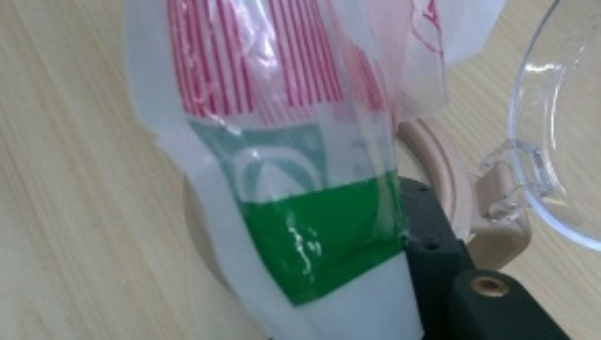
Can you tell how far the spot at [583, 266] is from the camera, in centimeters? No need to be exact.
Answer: 23 centimeters, roughly.
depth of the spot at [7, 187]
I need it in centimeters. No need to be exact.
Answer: That's 20 centimeters.
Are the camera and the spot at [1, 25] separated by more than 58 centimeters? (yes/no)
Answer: No.
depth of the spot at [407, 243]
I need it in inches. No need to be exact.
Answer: Approximately 3 inches.
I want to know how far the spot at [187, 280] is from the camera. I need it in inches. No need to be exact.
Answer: Roughly 7 inches from the viewpoint.
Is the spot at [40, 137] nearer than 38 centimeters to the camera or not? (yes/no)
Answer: Yes.
